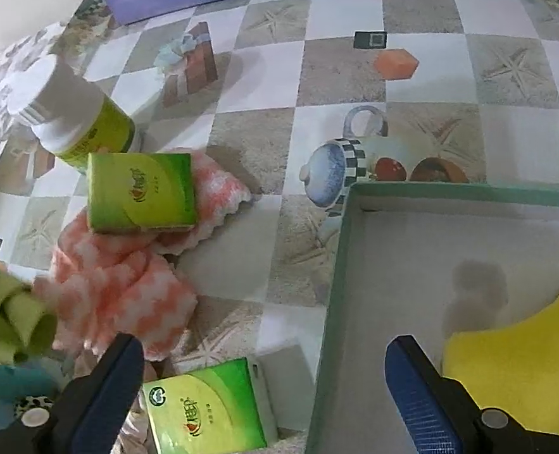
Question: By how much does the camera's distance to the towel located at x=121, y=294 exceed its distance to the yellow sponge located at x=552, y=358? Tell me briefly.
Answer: The towel located at x=121, y=294 is 2.9 inches farther back.

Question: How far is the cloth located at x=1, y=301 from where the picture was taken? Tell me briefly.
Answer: The camera is 5.3 inches from the cloth located at x=1, y=301.

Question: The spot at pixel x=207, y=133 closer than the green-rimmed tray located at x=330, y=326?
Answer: No.

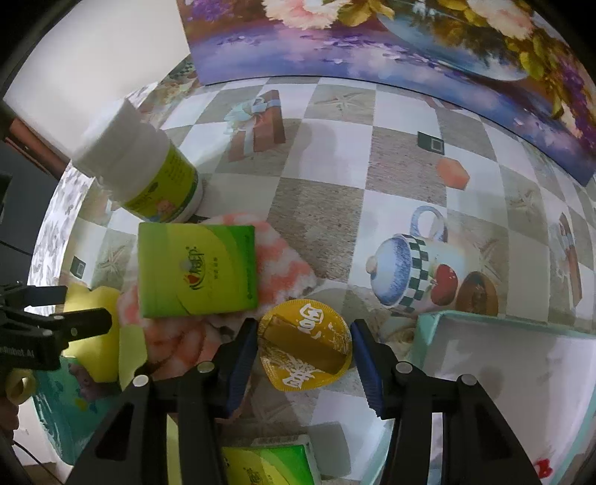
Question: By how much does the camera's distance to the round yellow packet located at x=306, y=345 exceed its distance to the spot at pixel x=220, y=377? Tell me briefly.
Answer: The round yellow packet located at x=306, y=345 is 1.6 inches farther back.

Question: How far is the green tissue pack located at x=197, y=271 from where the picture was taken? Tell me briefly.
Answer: The camera is 4.0 inches from the green tissue pack located at x=197, y=271.

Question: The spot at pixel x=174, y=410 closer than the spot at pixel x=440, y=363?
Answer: Yes.

